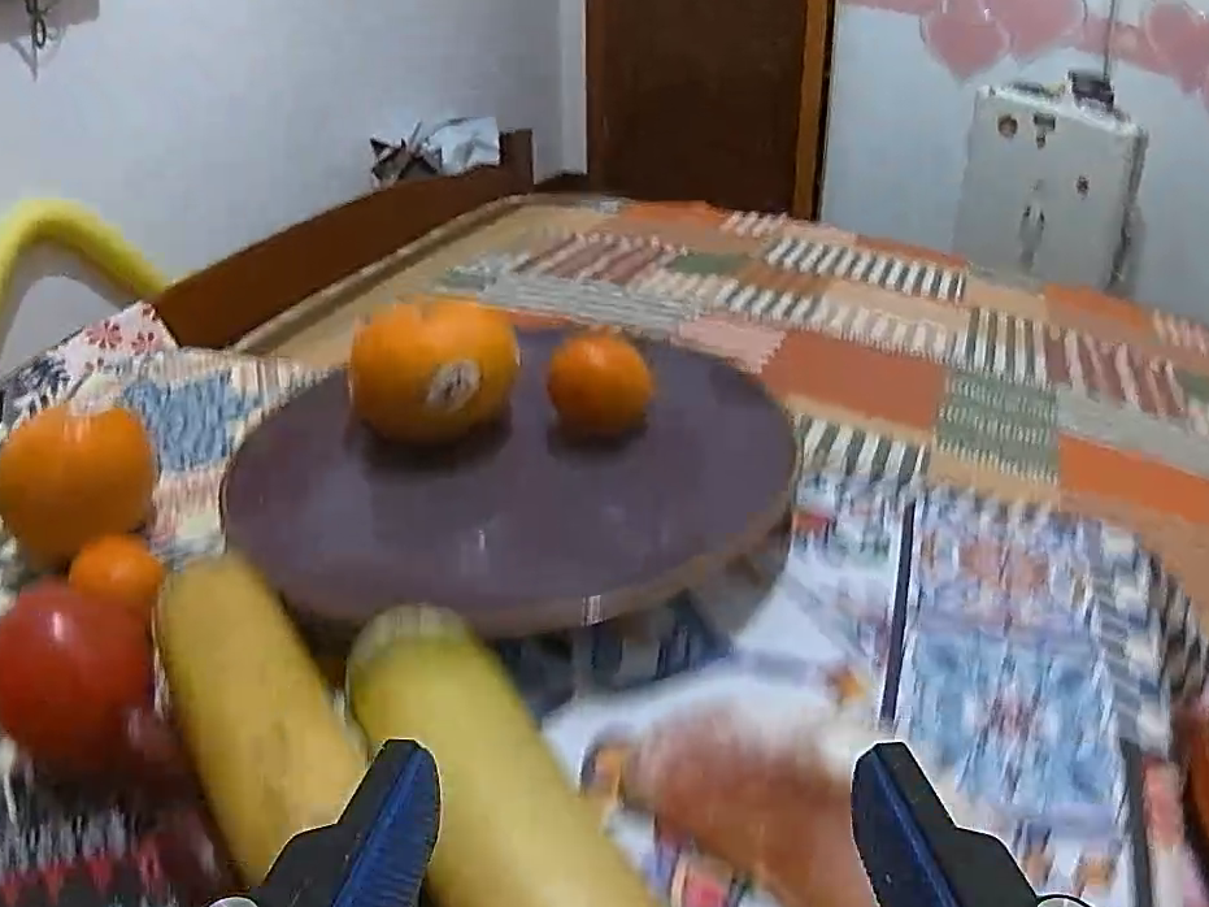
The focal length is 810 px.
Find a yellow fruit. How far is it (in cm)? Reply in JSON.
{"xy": [535, 872], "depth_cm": 13.2}
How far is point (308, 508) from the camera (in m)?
0.256
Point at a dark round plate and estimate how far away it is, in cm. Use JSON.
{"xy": [405, 534], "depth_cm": 24.9}
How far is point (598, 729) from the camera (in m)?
0.201
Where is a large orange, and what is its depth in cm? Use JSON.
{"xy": [74, 482], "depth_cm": 22.6}
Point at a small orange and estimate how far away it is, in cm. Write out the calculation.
Pixel: (600, 381)
Opposite edges: (598, 330), (602, 438)
Size in pixels = √((602 − 598)² + (438 − 330)²) = 108 px
Actual size ≈ 4.1 cm
Distance from the camera = focal length × actual size / size in pixels = 810 × 4.1 / 108 = 30.7 cm
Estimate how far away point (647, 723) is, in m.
0.203
